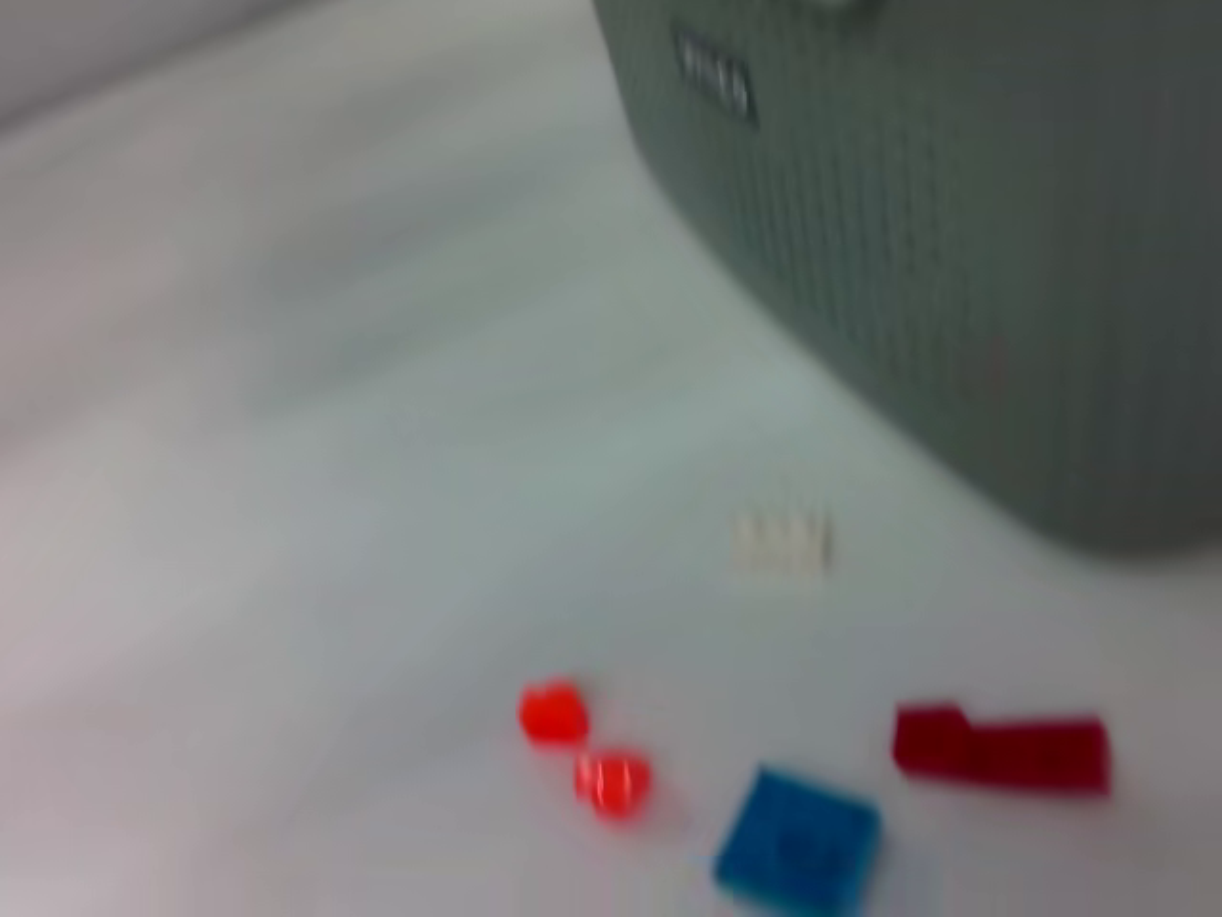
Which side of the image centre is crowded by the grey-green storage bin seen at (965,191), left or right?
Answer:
right
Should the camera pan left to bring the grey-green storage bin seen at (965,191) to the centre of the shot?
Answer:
no
